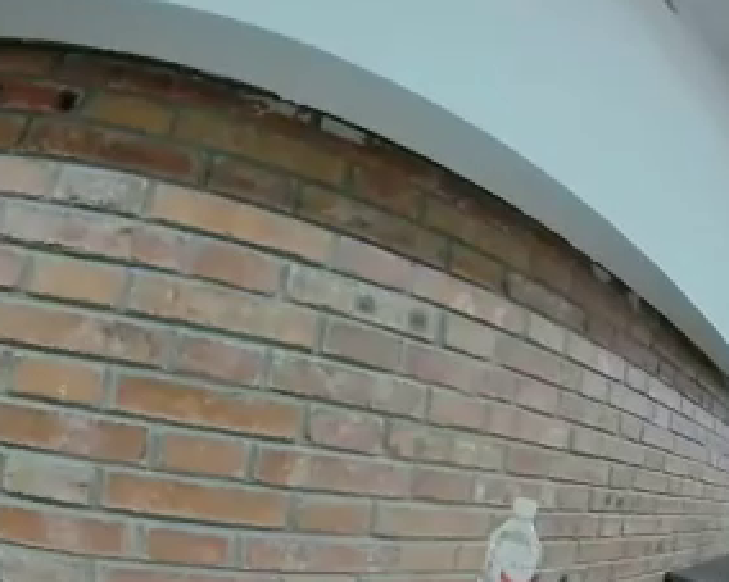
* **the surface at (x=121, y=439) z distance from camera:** 36.6 centimeters
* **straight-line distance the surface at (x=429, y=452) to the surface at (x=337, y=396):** 17.6 centimeters
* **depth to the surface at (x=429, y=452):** 54.4 centimeters
